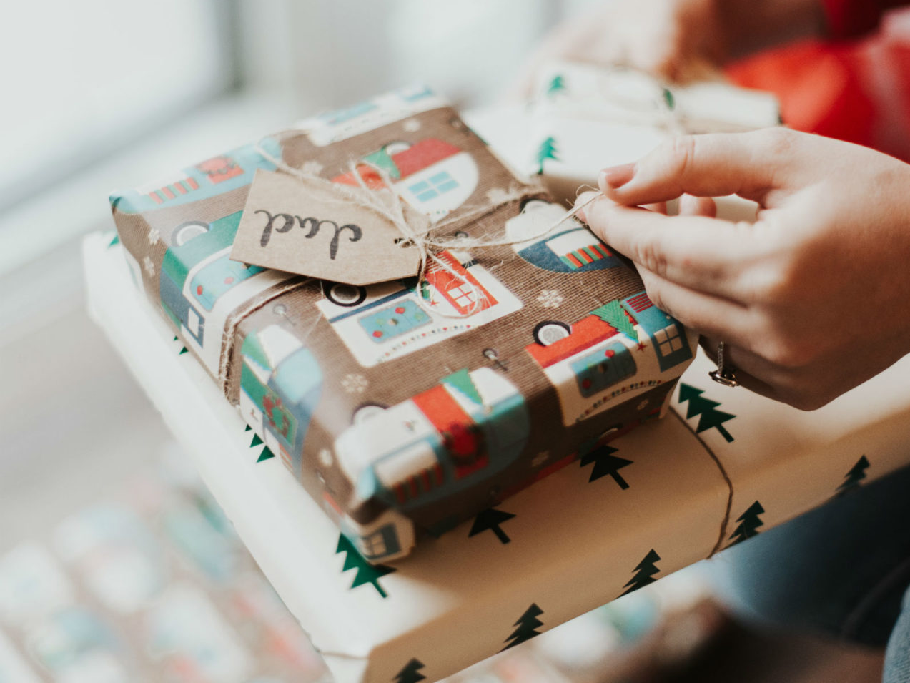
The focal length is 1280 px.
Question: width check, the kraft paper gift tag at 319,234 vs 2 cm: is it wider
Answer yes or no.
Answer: yes

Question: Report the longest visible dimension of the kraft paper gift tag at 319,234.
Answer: 6.8 cm

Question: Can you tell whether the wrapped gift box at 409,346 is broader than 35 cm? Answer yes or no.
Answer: no

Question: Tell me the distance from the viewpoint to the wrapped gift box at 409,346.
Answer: 45.2 cm

